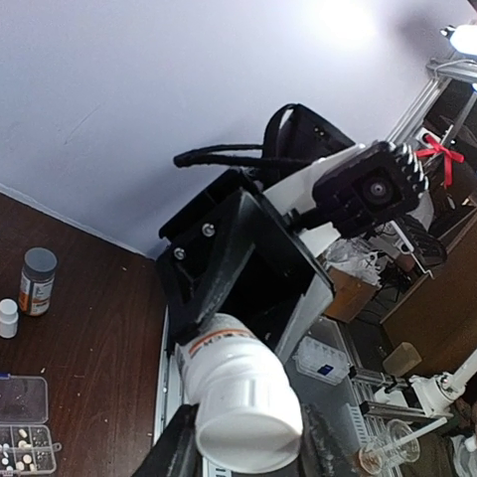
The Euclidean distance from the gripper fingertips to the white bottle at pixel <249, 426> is 2.2 centimetres.
